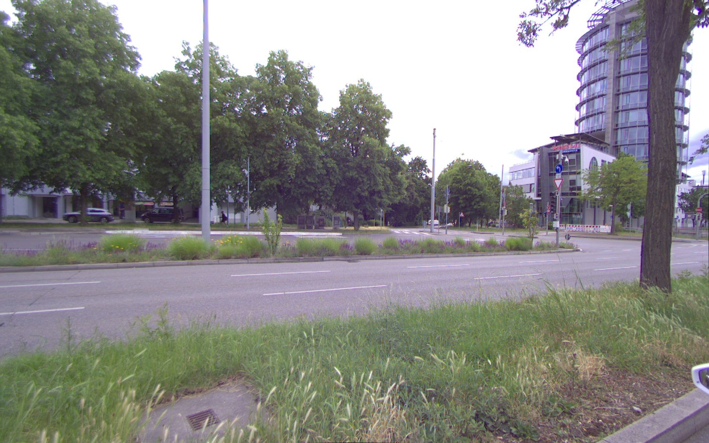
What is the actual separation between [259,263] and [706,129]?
1654 centimetres

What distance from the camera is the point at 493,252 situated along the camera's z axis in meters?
19.3

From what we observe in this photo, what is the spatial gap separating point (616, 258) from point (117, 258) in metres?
20.2

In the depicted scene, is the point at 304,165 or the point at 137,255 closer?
the point at 137,255

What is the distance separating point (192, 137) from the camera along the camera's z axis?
2850 centimetres

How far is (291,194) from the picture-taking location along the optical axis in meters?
33.7

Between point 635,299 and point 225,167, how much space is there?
27.7 m

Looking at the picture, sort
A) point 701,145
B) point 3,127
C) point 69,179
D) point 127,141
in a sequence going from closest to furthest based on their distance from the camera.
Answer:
1. point 701,145
2. point 3,127
3. point 69,179
4. point 127,141

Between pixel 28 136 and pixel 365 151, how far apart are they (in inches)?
897

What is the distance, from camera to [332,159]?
108ft

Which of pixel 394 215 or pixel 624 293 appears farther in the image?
pixel 394 215

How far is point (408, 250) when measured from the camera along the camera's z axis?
17065mm

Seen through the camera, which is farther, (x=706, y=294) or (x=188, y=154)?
(x=188, y=154)

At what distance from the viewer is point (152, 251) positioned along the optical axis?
12782 millimetres

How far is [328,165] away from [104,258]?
2320 cm

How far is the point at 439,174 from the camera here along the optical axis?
68.2 metres

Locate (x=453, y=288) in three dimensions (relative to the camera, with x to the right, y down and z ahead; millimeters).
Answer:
(2154, 1395, 8154)

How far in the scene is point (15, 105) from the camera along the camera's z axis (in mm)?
20630

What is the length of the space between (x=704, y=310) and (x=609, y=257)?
14.3m

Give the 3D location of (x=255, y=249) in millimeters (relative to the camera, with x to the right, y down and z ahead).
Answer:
(-3997, 940, 14263)

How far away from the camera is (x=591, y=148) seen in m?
66.7

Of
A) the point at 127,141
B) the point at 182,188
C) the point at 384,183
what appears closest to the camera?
the point at 127,141

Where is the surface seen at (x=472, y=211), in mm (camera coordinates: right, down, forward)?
(19813, -2107, 62495)
